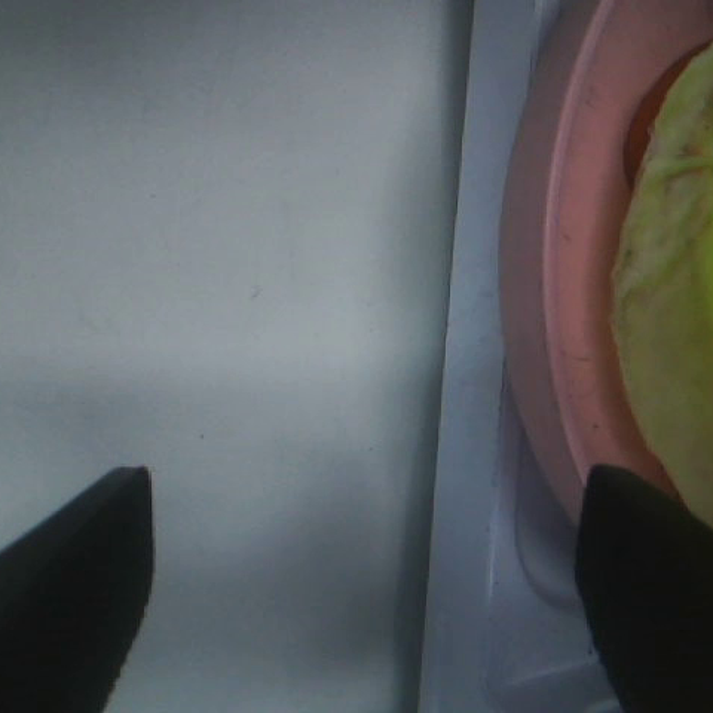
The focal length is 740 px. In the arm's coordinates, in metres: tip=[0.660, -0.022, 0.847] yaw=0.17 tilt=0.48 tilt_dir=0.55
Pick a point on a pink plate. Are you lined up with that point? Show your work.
Pink plate: at (609, 48)
Spot straight below the gripper: (203, 374)
Offset right in the image ≈ 0.089 m
Offset up in the image ≈ 0.087 m
Image right, in the arm's axes = (cos(yaw), sin(yaw)) = (cos(0.17), sin(0.17)) = (0.986, 0.169)
Image up, in the arm's axes = (-sin(yaw), cos(yaw)) = (-0.169, 0.986)
Move = offset right × image right + offset up × image up = 0.089 × (0.986, 0.169) + 0.087 × (-0.169, 0.986) = (0.073, 0.101) m
New position = tip + move = (0.660, -0.022) + (0.073, 0.101) = (0.733, 0.079) m
Length of the move = √(0.073² + 0.101²) = 0.125 m
Lined up (within 0.02 m)? 0.125 ≥ 0.02, so no
